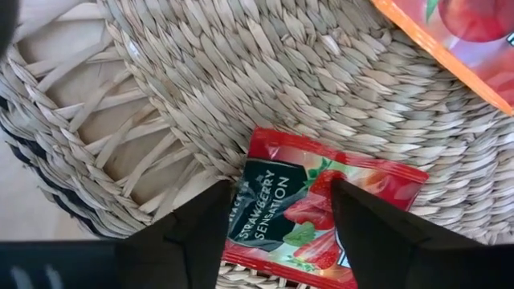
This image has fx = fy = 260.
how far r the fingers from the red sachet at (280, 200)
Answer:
Around 0.012 m
